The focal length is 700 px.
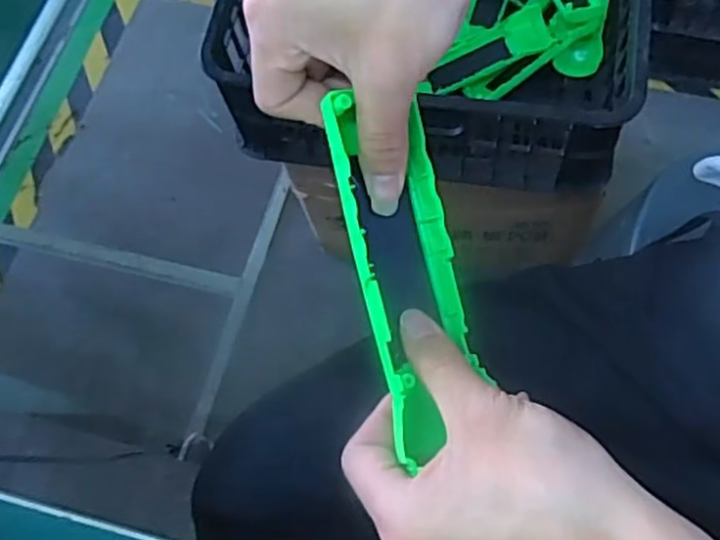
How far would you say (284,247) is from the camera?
1.129 m

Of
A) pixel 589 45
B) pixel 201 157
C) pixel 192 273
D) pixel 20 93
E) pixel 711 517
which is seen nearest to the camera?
pixel 711 517

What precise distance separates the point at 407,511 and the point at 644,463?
0.574 feet

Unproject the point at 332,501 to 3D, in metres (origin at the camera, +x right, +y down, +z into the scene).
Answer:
(-0.014, 0.118, 0.361)

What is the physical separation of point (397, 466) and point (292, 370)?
86.0cm

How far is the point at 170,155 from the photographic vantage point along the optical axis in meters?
1.295

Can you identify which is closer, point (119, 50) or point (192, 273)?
point (192, 273)

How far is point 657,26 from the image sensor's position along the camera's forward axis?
42.73 inches

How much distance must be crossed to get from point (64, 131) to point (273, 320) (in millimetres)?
562

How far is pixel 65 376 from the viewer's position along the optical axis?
3.928 feet

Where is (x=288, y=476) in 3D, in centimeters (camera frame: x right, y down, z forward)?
(-3.8, 11.1, 38.0)

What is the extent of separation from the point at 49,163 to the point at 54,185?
39 millimetres

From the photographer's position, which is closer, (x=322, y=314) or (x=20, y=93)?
(x=20, y=93)

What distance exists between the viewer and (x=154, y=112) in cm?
132.6

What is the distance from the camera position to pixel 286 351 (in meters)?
1.121

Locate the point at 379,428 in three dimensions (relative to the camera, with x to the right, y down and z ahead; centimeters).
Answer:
(0.8, 6.5, 29.0)

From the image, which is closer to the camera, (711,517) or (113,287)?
(711,517)

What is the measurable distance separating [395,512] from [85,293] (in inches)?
41.01

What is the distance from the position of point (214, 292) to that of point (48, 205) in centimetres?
41.7

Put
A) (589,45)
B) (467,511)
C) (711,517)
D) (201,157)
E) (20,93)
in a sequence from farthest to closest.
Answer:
(201,157), (589,45), (20,93), (711,517), (467,511)

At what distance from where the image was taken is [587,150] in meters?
0.660

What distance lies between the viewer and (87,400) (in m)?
1.148

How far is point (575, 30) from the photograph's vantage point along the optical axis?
72.7 cm
